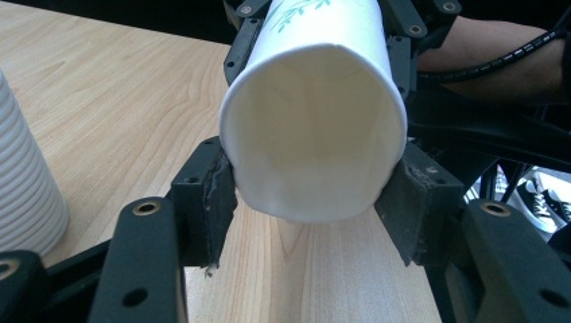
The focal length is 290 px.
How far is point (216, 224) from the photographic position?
83 millimetres

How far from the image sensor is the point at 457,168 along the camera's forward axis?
0.370 meters

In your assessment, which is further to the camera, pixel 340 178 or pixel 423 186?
pixel 340 178

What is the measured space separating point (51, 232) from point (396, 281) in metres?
0.220

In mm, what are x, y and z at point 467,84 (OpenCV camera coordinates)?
(181, -76, 285)

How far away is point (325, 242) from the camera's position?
0.214 metres

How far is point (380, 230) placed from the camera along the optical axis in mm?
232

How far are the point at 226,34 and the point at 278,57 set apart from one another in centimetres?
50.7

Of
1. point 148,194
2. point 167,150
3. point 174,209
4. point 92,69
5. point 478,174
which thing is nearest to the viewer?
point 174,209

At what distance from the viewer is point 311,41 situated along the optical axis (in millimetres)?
72

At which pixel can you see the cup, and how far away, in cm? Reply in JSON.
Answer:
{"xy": [313, 127], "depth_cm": 9.8}

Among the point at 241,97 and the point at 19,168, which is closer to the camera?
the point at 241,97

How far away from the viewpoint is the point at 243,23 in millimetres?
122

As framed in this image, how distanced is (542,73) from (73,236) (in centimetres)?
40.2

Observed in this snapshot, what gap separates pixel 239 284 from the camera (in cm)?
17.8

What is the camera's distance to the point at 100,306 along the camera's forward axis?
0.047m

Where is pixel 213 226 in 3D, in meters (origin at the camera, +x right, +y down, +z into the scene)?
(-0.020, 0.018, 0.081)

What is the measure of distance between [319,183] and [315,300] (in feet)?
0.360
